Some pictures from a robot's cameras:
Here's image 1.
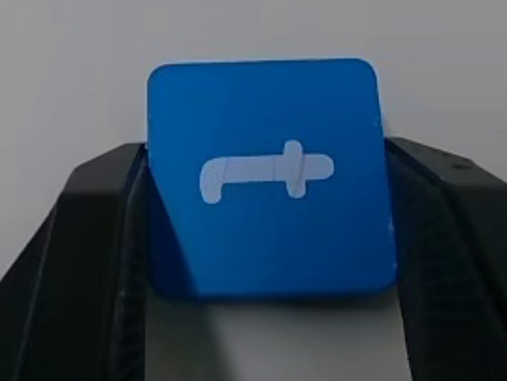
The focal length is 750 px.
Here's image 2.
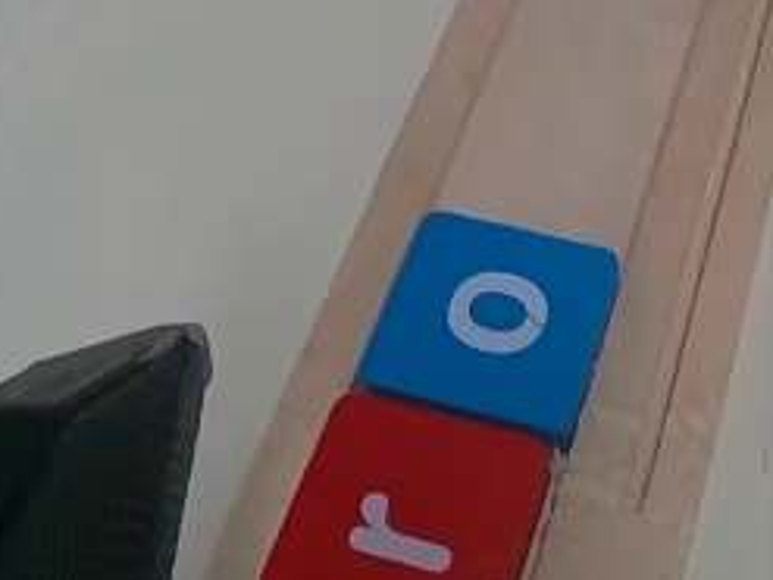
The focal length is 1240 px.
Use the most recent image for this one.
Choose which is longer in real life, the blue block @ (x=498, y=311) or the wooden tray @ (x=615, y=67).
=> The wooden tray.
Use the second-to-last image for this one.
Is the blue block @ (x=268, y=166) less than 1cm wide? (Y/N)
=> N.
